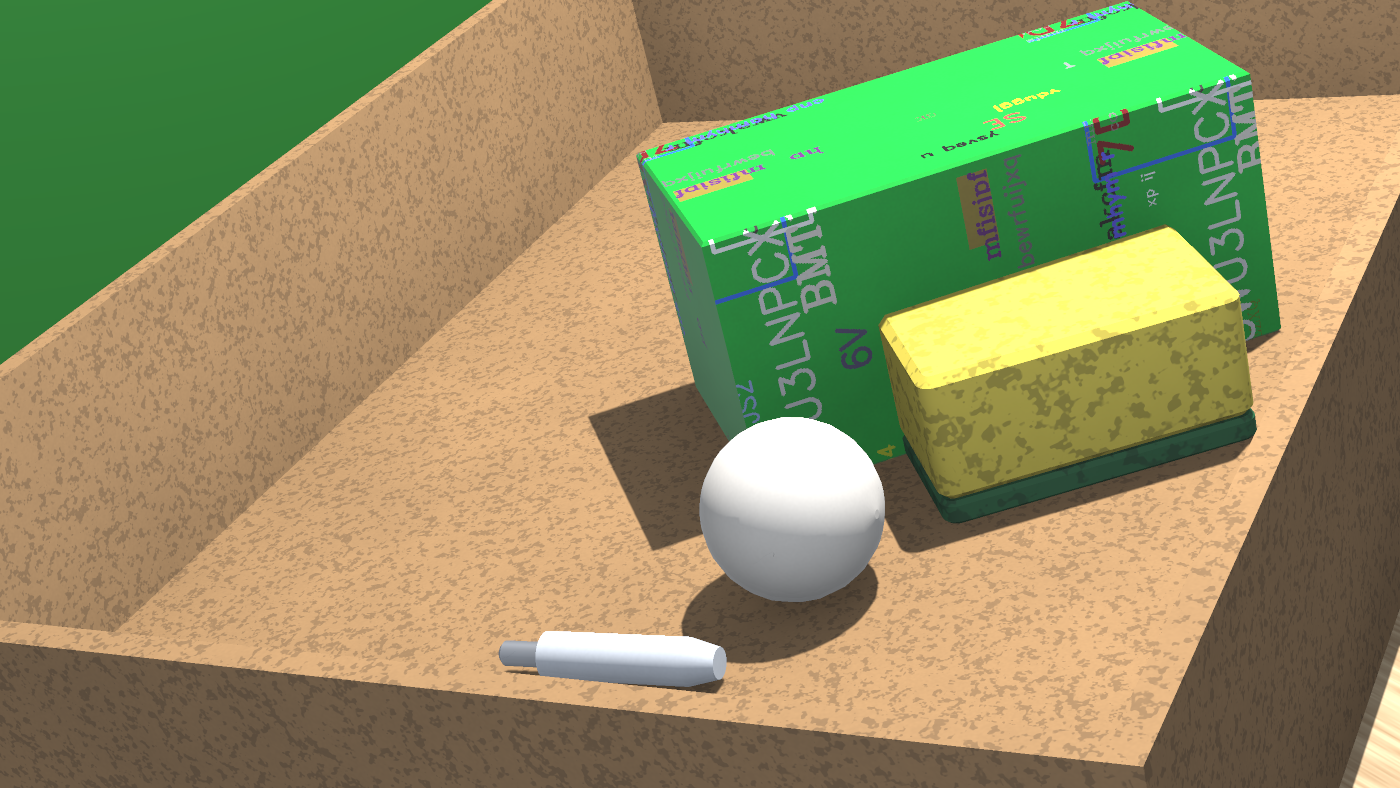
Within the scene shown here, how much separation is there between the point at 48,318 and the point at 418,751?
0.759 m

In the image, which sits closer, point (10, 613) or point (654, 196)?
point (10, 613)

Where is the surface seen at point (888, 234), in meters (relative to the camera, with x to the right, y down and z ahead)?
(0.043, -0.036, 0.506)

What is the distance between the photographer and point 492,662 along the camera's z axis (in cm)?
49.2

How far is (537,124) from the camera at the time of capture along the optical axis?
2.297 feet

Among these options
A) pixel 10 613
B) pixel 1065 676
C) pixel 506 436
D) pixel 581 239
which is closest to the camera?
pixel 1065 676

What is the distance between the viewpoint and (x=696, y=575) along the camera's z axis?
50.5cm

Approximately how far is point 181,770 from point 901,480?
193 mm

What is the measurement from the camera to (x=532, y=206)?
699 mm

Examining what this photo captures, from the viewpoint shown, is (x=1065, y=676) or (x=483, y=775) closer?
(x=483, y=775)

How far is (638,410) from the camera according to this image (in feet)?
1.911

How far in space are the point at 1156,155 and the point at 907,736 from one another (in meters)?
0.237

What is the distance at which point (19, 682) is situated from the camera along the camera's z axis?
40.4cm

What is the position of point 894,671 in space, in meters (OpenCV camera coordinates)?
(0.040, 0.056, 0.455)

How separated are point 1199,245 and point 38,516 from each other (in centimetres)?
27.9

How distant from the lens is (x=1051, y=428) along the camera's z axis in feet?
1.611

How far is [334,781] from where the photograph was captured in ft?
1.239
